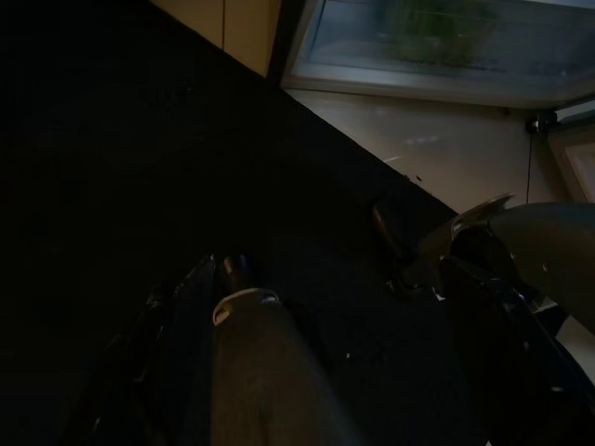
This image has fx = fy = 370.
[request] Not the pixel distance, the real one: how far is the spot at pixel x=303, y=292 from the spot at pixel x=159, y=113? Reply in plain English.
[reply] The spot at pixel x=303, y=292 and the spot at pixel x=159, y=113 sit about 347 millimeters from each other.
[request] Not the pixel distance, the real one: how far is the spot at pixel x=343, y=321 from the spot at pixel x=184, y=277? Reply in plain English.
[reply] The spot at pixel x=343, y=321 and the spot at pixel x=184, y=277 sit about 529 millimeters from each other.
[request] Not the pixel distance, the real one: how far is the spot at pixel x=376, y=167 from the spot at pixel x=244, y=313? Reply in plain English.
[reply] The spot at pixel x=376, y=167 and the spot at pixel x=244, y=313 sit about 430 millimeters from each other.
[request] Please tell me the depth of the spot at pixel x=376, y=167 as seen from the camera. Reply in plain English.
[reply] The depth of the spot at pixel x=376, y=167 is 622 millimeters.
